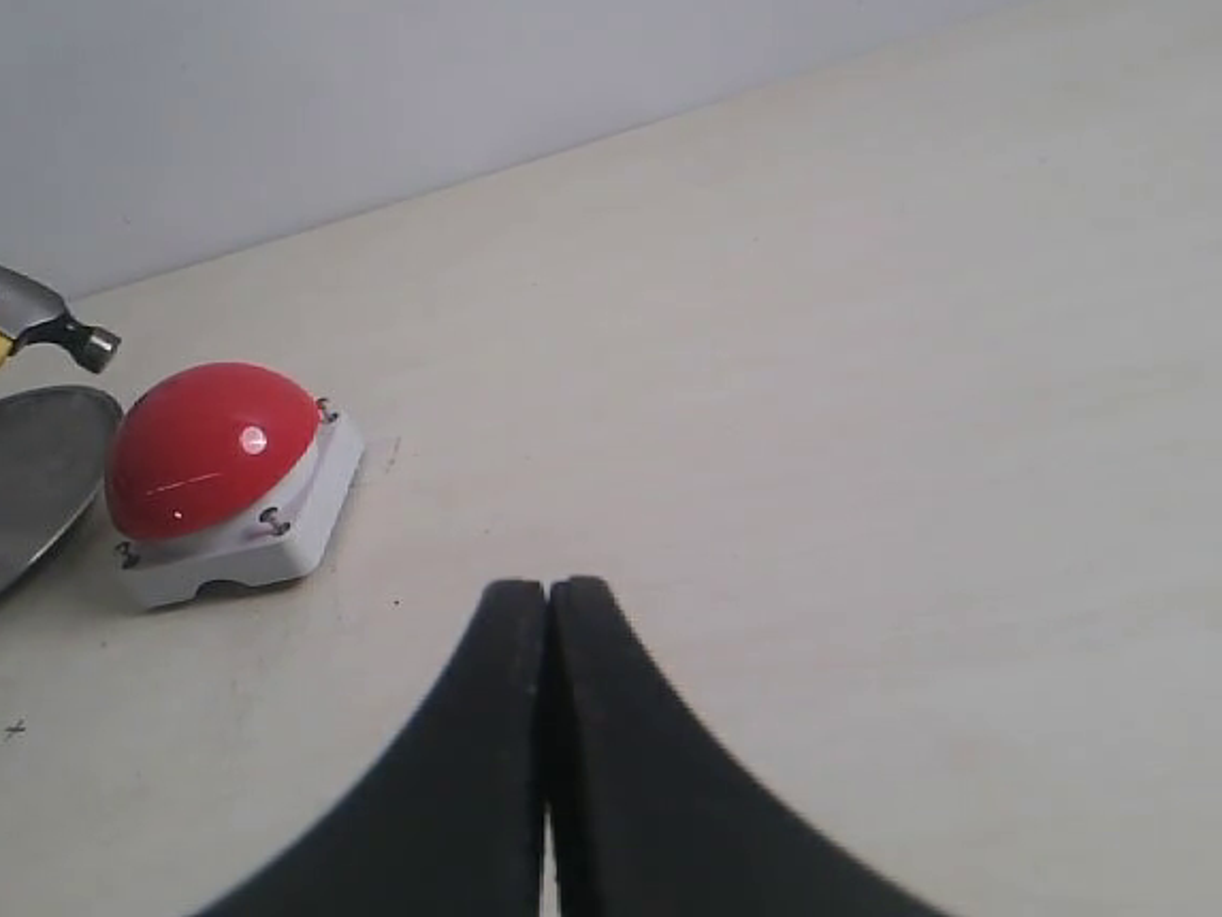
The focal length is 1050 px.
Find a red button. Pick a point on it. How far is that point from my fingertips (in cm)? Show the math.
Where the fingertips would meet: at (550, 660), depth ≈ 12.0 cm
Red button: at (220, 431), depth ≈ 42.2 cm
Ahead = object depth - fingertip depth = 42.2 - 12.0 = 30.2 cm
Right of the fingertips ≈ -12.8 cm
Down from the fingertips ≈ -0.7 cm
Distance = √(ahead² + right² + down²) = √(30.2² + (-12.8)² + (-0.7)²) = 32.8 cm
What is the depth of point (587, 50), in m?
0.653
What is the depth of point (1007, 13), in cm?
63.1
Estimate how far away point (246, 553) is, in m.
0.418
